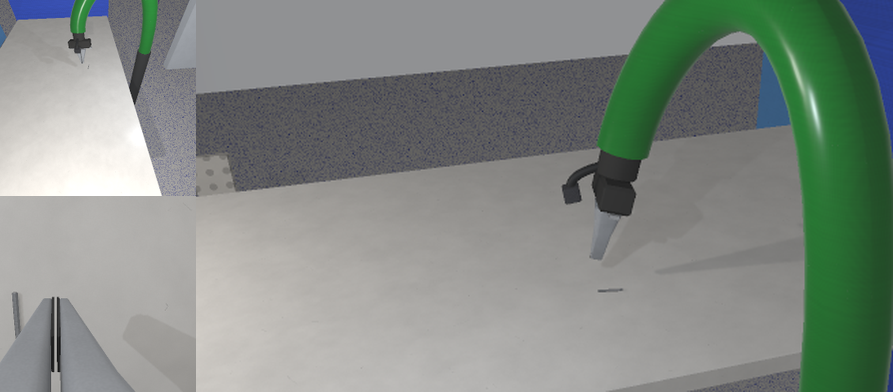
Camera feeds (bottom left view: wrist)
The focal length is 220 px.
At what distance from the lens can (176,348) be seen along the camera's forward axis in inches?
6.06

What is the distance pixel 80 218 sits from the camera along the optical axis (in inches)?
4.99

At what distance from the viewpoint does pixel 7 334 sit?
14.0 cm

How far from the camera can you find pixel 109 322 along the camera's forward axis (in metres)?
0.144

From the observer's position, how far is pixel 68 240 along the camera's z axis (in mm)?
129

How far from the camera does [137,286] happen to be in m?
0.140

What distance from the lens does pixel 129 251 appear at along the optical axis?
0.440 ft

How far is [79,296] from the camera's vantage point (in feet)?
0.453

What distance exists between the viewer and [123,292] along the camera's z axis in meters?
0.140

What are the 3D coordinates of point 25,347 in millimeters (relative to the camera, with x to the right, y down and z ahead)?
(-20, 16, 58)
